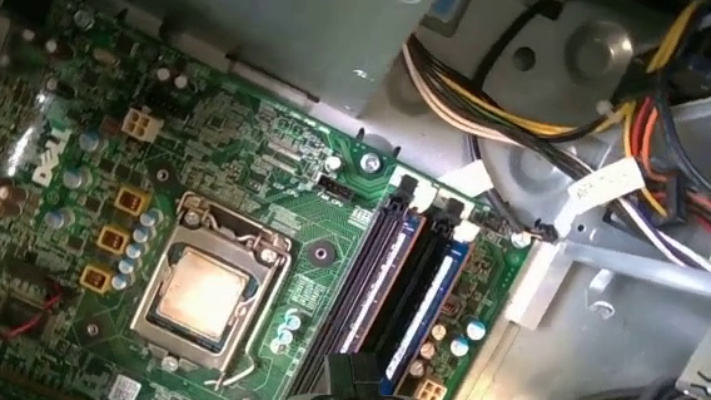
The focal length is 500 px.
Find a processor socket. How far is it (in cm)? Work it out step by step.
Pixel: (223, 266)
Opposite edges: (178, 357), (243, 217)
Apparent span = sqrt((243 - 178)^2 + (357 - 217)^2) = 154 px
True span ≈ 6.7 cm
Distance from the camera = focal length * true span / apparent span = 500 * 6.7 / 154 = 21.8 cm
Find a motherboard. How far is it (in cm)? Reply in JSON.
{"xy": [178, 240], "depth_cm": 20.9}
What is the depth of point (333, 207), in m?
0.211
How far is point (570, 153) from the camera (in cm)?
20.8
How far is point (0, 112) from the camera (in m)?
0.207
